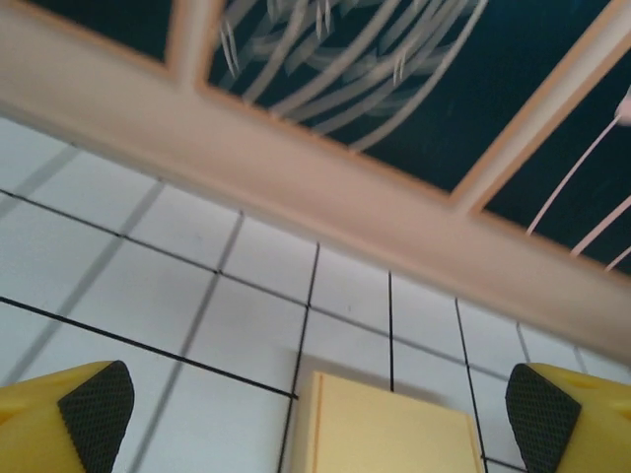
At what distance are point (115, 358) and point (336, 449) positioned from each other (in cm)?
18.3

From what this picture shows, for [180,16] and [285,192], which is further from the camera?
[285,192]

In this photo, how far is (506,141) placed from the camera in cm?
41.4

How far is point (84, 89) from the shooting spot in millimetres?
433

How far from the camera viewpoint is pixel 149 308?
342 millimetres

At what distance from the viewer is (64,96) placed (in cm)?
44.1

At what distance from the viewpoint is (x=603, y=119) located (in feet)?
1.268

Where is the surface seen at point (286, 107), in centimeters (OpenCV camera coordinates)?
(-2.9, -14.1, 42.1)

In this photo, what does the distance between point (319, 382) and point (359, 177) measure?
0.805 feet

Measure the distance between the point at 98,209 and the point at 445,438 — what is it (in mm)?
387

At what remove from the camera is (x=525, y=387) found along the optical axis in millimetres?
86

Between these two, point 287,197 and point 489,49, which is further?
point 287,197

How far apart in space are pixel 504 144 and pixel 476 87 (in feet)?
0.239

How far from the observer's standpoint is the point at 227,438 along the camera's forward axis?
0.296 metres

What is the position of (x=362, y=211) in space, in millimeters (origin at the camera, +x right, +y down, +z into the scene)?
(61, -34, 493)

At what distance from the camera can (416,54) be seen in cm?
37.2

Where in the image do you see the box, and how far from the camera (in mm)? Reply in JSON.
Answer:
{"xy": [389, 434], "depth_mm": 305}

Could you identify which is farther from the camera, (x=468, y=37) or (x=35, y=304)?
(x=468, y=37)
